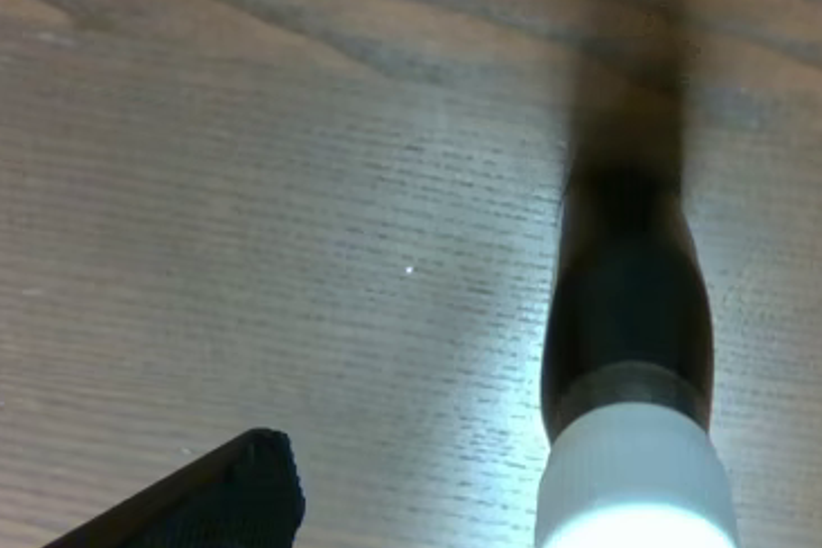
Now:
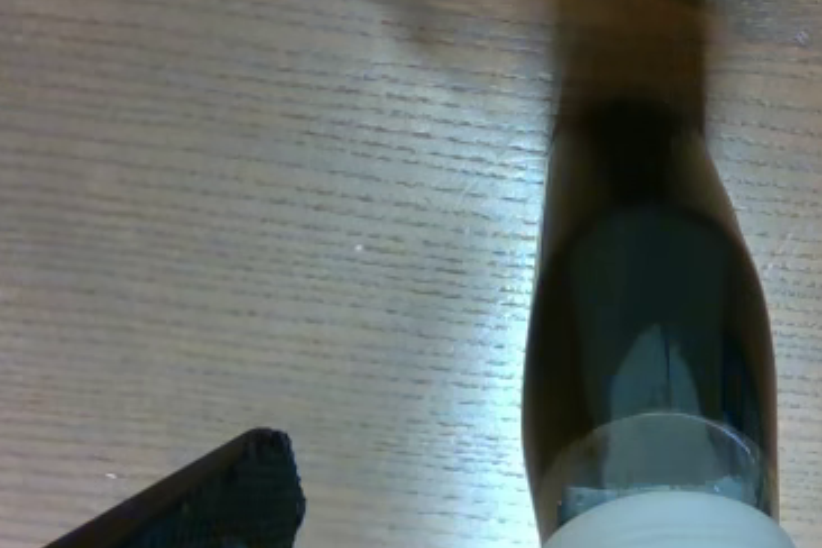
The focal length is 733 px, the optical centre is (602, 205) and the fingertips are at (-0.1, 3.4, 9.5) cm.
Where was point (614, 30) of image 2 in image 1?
[615, 113]
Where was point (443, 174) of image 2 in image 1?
[480, 214]
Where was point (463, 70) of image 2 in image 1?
[502, 138]
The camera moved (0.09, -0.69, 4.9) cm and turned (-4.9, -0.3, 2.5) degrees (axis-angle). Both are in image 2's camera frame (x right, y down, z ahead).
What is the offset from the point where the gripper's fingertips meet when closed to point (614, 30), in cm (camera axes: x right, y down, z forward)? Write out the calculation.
Match in image 1: (615, 113)
Lens distortion: small
Without the rotation = (615, 113) rotated by (4.9, 0.3, -2.5) degrees = (614, 48)
Parallax in y = 48 - 30 = 18 px
Pixels from centre = 48 - 205 = -157 px
Depth = (focal length * move down - pixels from centre * move ahead) / parallax = (733 * (-0.69) - (-157) * 4.9) / 18 = (-505.77 - (-769.3)) / 18 = 263.53 / 18 = 14.6 cm
Right of the camera = (x - centre x) * depth / focal length = (614 - 602) * 14.6 / 733 = 0.2 cm
Down from the camera = (y - centre y) * depth / focal length = (30 - 205) * 14.6 / 733 = -3.5 cm
Offset = (right, down, depth) - fingertips = (0.2, -3.5, 14.6) - (-0.1, 3.4, 9.5) = (0.3, -6.9, 5.1) cm
If I closed now, would that point be between the fingertips? no
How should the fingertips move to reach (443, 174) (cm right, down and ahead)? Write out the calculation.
Match in image 1: (480, 214)
Lens distortion: small
Without the rotation = (480, 214) rotated by (4.9, 0.3, -2.5) degrees = (483, 157)
Parallax in x = 483 - 443 = 40 px
Pixels from centre = 483 - 602 = -119 px
Depth = (focal length * move right - pixels from centre * move ahead) / parallax = (733 * 0.09 - (-119) * 4.9) / 40 = (65.97 - (-583.1)) / 40 = 649.07 / 40 = 16.2 cm
Right of the camera = (x - centre x) * depth / focal length = (443 - 602) * 16.2 / 733 = -3.5 cm
Down from the camera = (y - centre y) * depth / focal length = (174 - 205) * 16.2 / 733 = -0.7 cm
Offset = (right, down, depth) - fingertips = (-3.5, -0.7, 16.2) - (-0.1, 3.4, 9.5) = (-3.4, -4.1, 6.7) cm
If I closed now, would that point be between the fingertips? no
